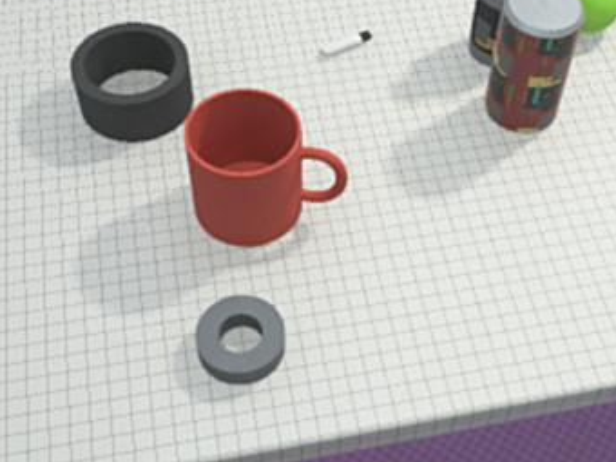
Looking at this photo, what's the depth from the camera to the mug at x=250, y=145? 834 millimetres.
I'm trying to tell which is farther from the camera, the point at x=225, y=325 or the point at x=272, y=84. The point at x=272, y=84.
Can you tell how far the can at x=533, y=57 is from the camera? 796 millimetres.
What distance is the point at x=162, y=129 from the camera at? 865 millimetres.
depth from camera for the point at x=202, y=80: 911 millimetres.
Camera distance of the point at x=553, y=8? 791 millimetres.
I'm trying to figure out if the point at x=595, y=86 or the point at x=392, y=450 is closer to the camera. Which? The point at x=595, y=86.
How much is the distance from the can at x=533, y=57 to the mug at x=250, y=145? 241 millimetres.
